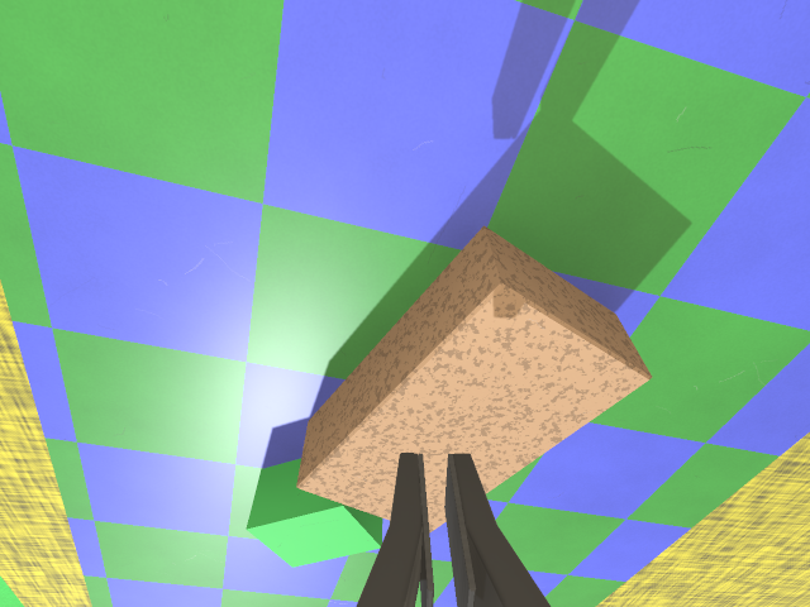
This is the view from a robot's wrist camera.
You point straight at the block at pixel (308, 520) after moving four centimetres to the left and six centimetres down.
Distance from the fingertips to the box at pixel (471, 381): three centimetres.
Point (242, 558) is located nineteen centimetres from the end effector's fingertips.
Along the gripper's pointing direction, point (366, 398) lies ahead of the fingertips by four centimetres.
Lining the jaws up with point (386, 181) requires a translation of one centimetre to the left and six centimetres up.
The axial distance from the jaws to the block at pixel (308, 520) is five centimetres.
